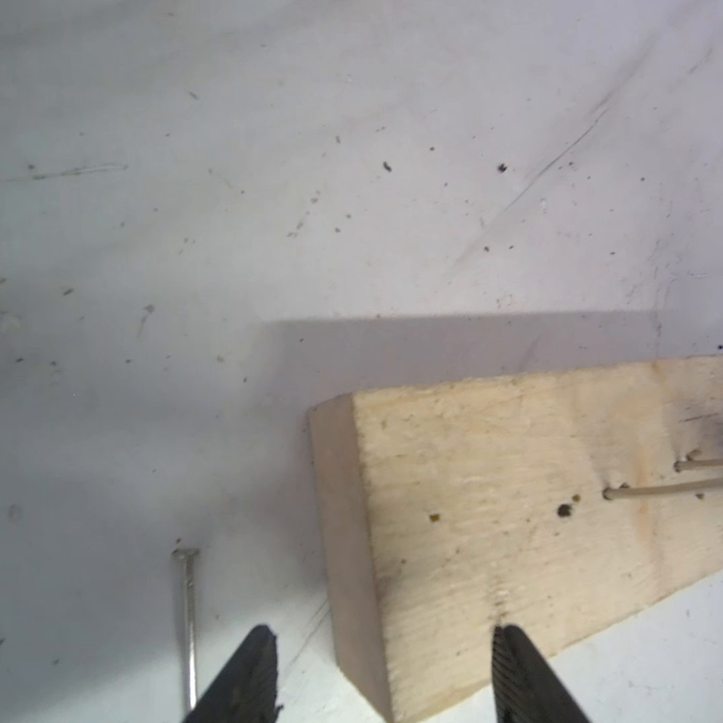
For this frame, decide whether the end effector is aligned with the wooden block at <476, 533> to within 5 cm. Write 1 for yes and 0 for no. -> 1
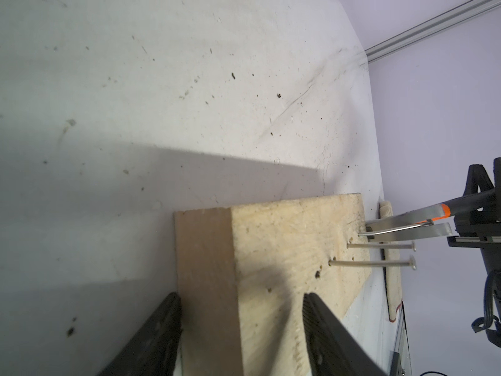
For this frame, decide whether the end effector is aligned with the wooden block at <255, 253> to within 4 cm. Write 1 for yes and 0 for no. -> 1
